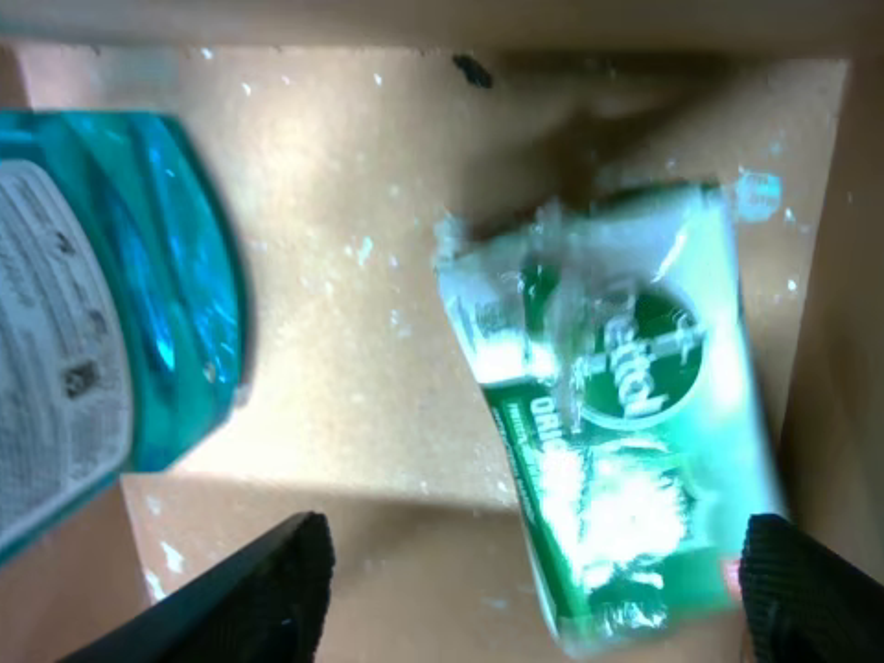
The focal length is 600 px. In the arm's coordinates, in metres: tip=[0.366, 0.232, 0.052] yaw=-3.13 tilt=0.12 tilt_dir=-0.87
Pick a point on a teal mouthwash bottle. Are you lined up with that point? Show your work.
Teal mouthwash bottle: at (96, 291)
Spot straight below the gripper: (537, 452)
Offset right in the image ≈ -0.079 m
Offset up in the image ≈ 0.035 m
Image right, in the arm's axes = (cos(yaw), sin(yaw)) = (cos(-3.13), sin(-3.13)) = (-1.000, -0.012)
Image up, in the arm's axes = (-sin(yaw), cos(yaw)) = (0.012, -1.000)
Move = offset right × image right + offset up × image up = -0.079 × (-1.000, -0.012) + 0.035 × (0.012, -1.000) = (0.079, -0.034) m
Target = tip + move = (0.366, 0.232) + (0.079, -0.034) = (0.445, 0.198) m
Distance to move = √(0.079² + (-0.034)²) = 0.086 m
Lined up (within 0.02 m)? 0.086 ≥ 0.02, so no
